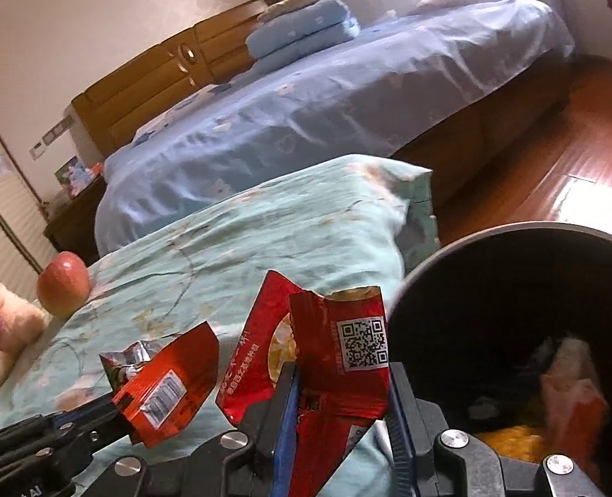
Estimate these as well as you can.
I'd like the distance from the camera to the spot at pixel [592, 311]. 19.7 centimetres
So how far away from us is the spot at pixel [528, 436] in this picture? 15.5 centimetres
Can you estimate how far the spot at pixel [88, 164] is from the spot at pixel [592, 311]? 262.5 centimetres
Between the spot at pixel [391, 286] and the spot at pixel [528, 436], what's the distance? 13.1 centimetres
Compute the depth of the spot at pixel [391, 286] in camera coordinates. 23.2 centimetres
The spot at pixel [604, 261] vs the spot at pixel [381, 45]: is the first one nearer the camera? Yep
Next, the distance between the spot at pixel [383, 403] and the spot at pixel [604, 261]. 19.6 centimetres
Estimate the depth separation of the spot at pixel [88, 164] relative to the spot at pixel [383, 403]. 199.7 centimetres
